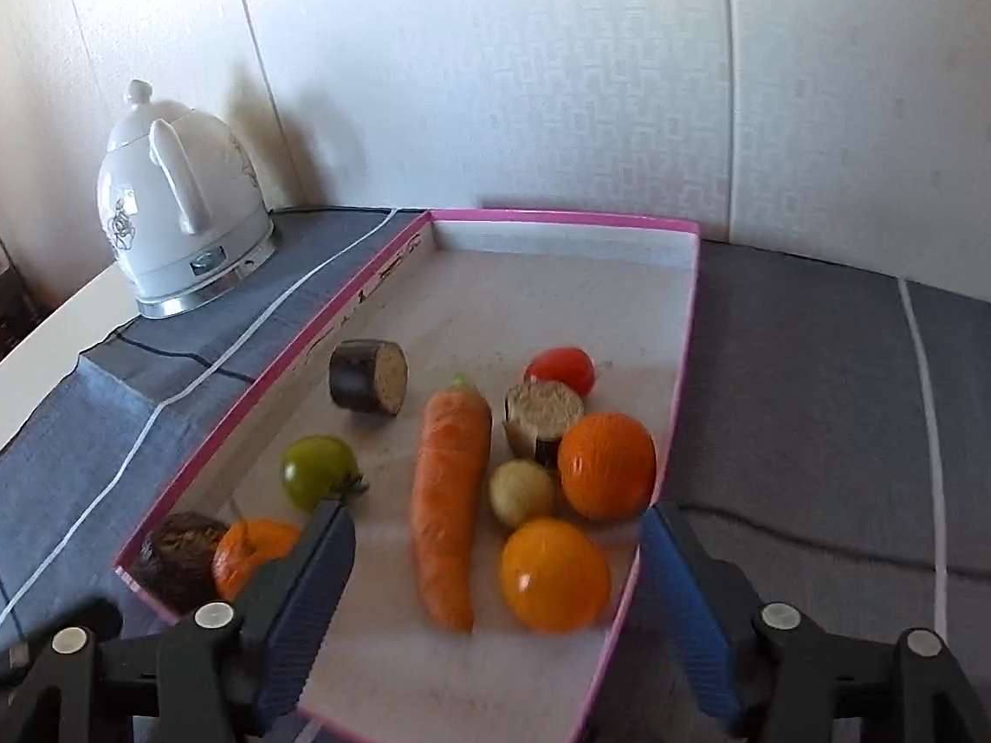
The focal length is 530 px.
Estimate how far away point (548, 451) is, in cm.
20.1
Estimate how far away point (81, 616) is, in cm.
11.2
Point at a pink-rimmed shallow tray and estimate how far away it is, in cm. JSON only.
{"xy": [422, 706], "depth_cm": 14.7}
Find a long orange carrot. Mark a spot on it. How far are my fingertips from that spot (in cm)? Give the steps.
Where the fingertips would meet: pixel (499, 510), depth: about 12.9 cm
Long orange carrot: pixel (450, 498), depth: about 18.5 cm
Ahead = object depth - fingertip depth = 18.5 - 12.9 = 5.6 cm
Right of the fingertips: about -1.7 cm
Down from the fingertips: about 1.1 cm
Distance = sqrt(ahead^2 + right^2 + down^2) = sqrt(5.6^2 + (-1.7)^2 + 1.1^2) = 6.0 cm
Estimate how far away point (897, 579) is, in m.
0.142
